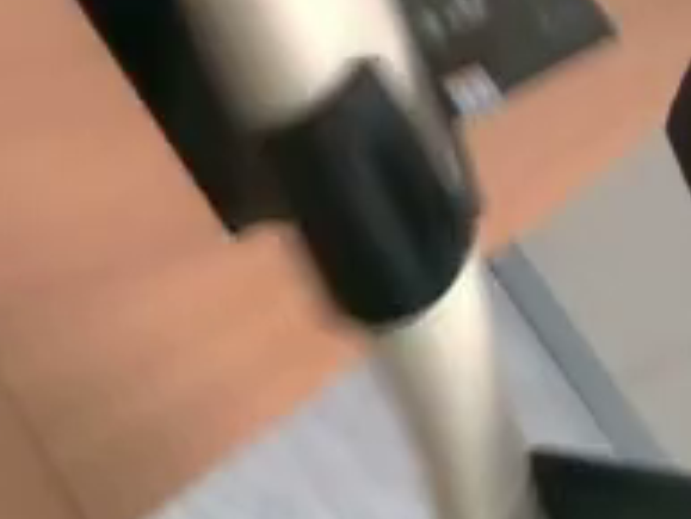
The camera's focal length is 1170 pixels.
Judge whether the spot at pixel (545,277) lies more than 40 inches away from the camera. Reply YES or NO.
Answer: YES.
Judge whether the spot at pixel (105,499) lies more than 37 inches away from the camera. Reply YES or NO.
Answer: NO.
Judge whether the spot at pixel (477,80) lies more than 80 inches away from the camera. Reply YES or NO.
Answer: NO.
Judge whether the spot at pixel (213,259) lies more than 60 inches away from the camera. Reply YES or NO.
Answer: NO.
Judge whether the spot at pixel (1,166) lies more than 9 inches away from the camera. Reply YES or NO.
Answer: YES.
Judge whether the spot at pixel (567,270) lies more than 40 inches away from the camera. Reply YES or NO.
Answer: YES.
